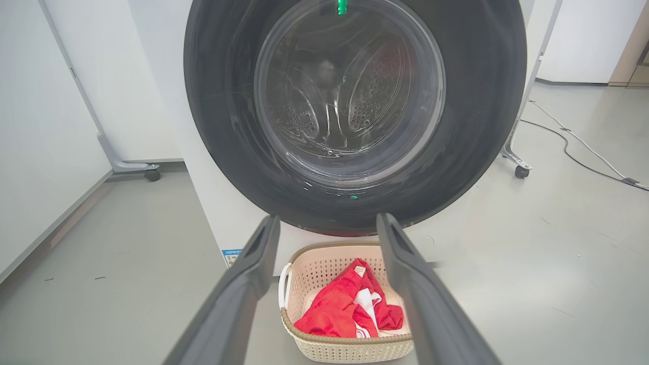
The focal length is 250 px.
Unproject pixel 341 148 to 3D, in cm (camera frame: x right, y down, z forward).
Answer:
(3.3, -9.6, 49.9)

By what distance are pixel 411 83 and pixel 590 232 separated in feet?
2.908

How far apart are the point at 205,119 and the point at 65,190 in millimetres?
845

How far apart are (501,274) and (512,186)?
20.76 inches

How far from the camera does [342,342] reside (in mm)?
392

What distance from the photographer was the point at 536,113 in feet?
5.945

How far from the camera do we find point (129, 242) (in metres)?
0.801

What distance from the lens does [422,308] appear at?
6.7cm

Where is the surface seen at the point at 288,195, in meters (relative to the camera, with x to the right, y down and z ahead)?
(-0.068, -0.002, 0.464)

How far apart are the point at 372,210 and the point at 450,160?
0.162 meters

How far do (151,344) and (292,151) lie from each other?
525 mm

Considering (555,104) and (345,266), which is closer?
(345,266)

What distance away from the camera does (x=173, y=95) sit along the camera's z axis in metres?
0.389

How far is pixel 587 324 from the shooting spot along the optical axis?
1.789ft

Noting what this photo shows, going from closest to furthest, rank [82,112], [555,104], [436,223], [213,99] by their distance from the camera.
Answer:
[213,99], [436,223], [82,112], [555,104]

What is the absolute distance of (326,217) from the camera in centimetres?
48.8

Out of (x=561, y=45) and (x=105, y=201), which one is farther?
(x=561, y=45)

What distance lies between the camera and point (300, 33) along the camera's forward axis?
0.370 metres

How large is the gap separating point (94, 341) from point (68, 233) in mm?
525

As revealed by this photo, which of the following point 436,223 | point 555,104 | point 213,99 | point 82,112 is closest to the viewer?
point 213,99

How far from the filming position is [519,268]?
0.687 m

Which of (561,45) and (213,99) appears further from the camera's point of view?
(561,45)

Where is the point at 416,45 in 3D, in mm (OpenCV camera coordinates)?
(137, -230, 370)
